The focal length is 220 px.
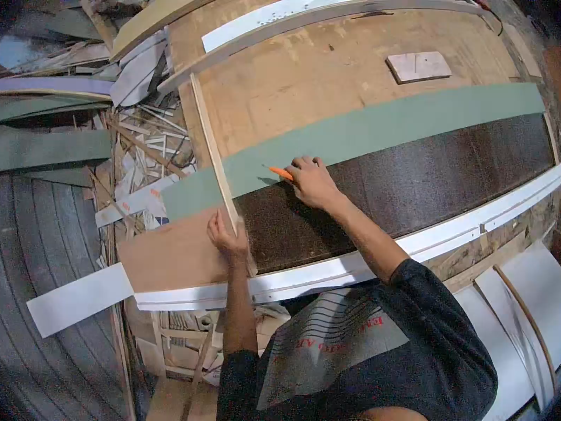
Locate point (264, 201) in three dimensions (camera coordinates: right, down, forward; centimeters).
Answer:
(-4.2, -2.3, 56.2)

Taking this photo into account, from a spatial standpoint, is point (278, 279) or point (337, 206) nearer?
point (337, 206)

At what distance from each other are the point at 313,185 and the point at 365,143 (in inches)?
8.32

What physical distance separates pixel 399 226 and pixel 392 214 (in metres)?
0.038

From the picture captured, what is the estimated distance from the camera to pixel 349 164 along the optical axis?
49.5cm

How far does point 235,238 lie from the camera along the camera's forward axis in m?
0.512

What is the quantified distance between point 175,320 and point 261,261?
157.8cm

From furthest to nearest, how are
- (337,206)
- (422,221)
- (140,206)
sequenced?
(140,206), (422,221), (337,206)

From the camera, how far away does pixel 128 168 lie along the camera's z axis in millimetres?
1525

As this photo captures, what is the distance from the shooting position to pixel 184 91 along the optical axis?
573 millimetres

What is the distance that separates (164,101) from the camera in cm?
138.7

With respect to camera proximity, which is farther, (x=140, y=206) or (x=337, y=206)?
(x=140, y=206)

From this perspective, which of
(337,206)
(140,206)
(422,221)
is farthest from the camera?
(140,206)

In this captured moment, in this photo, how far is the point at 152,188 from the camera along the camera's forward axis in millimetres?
1495

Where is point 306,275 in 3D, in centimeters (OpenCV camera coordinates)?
(6.6, 16.3, 52.1)

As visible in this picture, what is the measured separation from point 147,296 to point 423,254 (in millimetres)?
891

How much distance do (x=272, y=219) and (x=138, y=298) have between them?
2.103 feet

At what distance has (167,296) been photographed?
2.051ft

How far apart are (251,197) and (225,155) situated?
0.144m

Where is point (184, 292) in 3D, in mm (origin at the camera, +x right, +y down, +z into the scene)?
(-312, 268, 618)

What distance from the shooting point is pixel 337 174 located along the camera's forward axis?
0.503 metres

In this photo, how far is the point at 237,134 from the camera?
56.7 cm

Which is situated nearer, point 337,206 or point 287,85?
point 337,206
